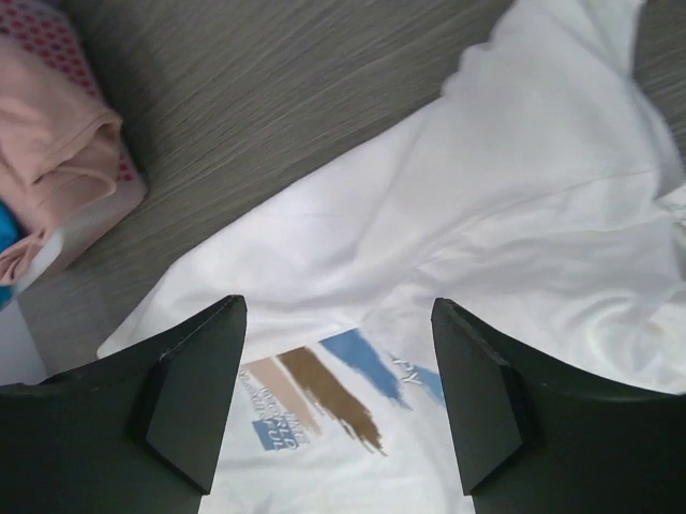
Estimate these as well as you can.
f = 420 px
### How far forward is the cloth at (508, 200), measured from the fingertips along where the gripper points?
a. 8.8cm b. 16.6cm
a. 8.8cm

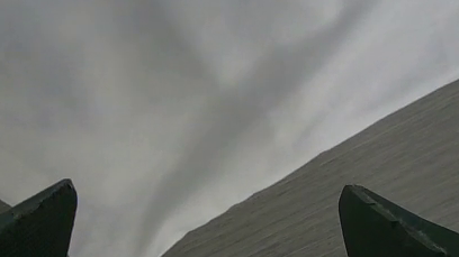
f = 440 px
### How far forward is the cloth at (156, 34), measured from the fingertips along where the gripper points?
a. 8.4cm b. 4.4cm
b. 4.4cm

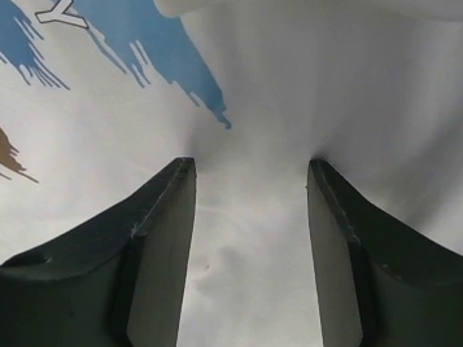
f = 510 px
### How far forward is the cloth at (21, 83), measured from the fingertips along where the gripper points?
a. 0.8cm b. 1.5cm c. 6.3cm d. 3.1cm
d. 3.1cm

